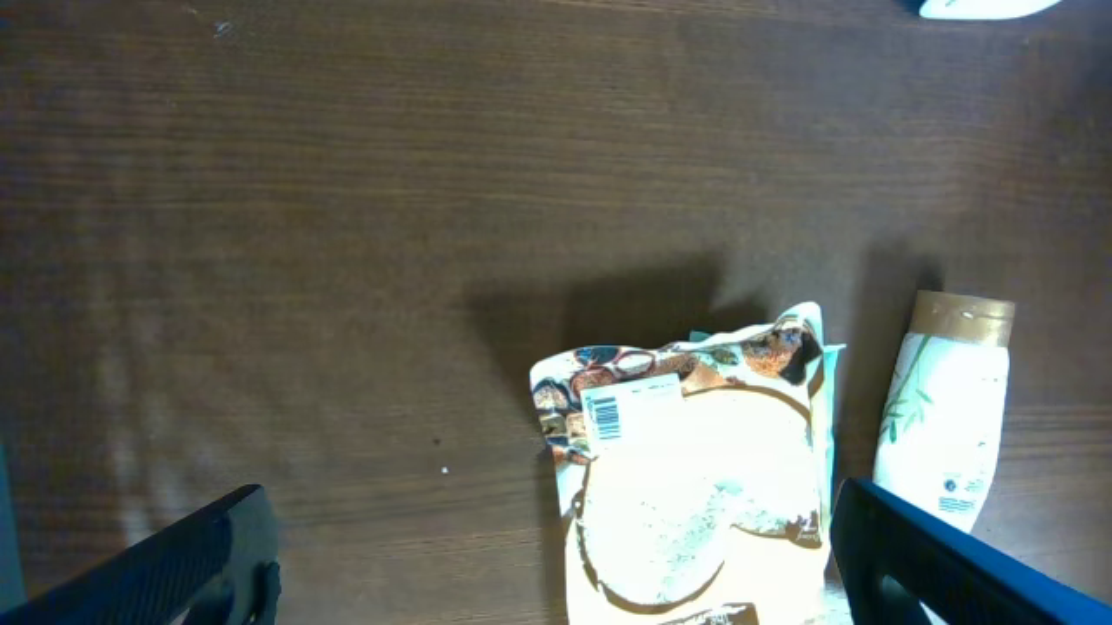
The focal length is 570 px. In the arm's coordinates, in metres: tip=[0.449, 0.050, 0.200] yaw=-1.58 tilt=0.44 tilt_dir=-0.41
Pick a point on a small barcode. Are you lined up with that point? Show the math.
Small barcode: pixel (608, 422)
Going straight down, the gripper lands at: (481, 357)
Error right in the image ≈ 0.061 m
Error up in the image ≈ -0.028 m
Image right, in the arm's axes = (cos(yaw), sin(yaw)) = (cos(-1.58), sin(-1.58)) = (-0.009, -1.000)
Image up, in the arm's axes = (-sin(yaw), cos(yaw)) = (1.000, -0.009)
Move = error right × image right + error up × image up = 0.061 × (-0.009, -1.000) + (-0.028) × (1.000, -0.009) = (-0.029, -0.061) m
Goal = tip + move = (0.449, 0.050) + (-0.029, -0.061) = (0.420, -0.011) m
Distance to move = √((-0.029)² + (-0.061)²) = 0.068 m
Lined up (within 0.02 m)? 0.068 ≥ 0.02, so no
